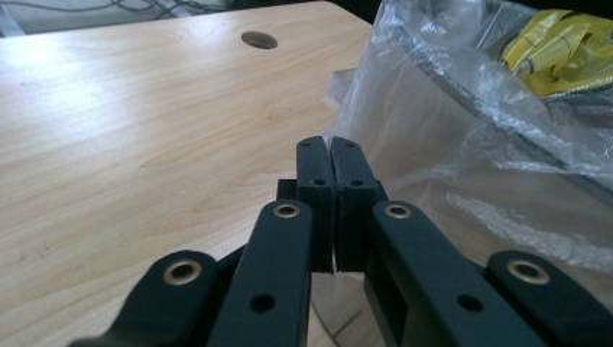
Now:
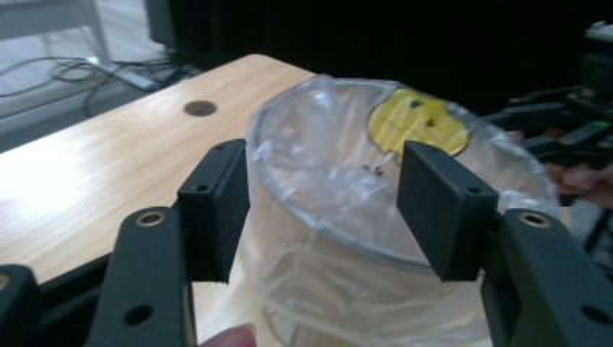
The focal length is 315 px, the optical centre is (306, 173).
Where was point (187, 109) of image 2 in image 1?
[244, 37]
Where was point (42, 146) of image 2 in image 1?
[81, 37]
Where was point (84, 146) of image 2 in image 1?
[126, 48]
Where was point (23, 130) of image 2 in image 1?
hidden
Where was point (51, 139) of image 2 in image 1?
[92, 33]
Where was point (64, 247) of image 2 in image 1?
[79, 148]
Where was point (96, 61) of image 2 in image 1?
out of view
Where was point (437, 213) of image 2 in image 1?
on the gripper
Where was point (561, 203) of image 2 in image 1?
out of view
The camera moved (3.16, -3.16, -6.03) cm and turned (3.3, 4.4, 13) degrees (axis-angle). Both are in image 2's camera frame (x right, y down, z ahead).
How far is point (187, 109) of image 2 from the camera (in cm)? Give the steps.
Same point in image 1: (244, 37)
Lens distortion: small
Without the rotation = (244, 37) rotated by (-3.3, -4.4, -13) degrees = (193, 75)
Disparity in y = 75 - 109 = -34 px
Pixels from centre = 75 - 173 = -98 px
Depth = (focal length * move down - pixels from centre * move ahead) / disparity = (315 * (-3.16) - (-98) * (-6.03)) / (-34) = (-995.4 - 590.94) / (-34) = -1586.34 / (-34) = 46.7 cm
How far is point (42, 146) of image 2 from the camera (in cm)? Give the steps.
Same point in image 1: (81, 37)
Lens distortion: small
Without the rotation = (81, 37) rotated by (-3.3, -4.4, -13) degrees = (23, 109)
Disparity in y = 109 - 146 = -37 px
Pixels from centre = 109 - 173 = -64 px
Depth = (focal length * move down - pixels from centre * move ahead) / disparity = (315 * (-3.16) - (-64) * (-6.03)) / (-37) = (-995.4 - 385.92) / (-37) = -1381.32 / (-37) = 37.3 cm
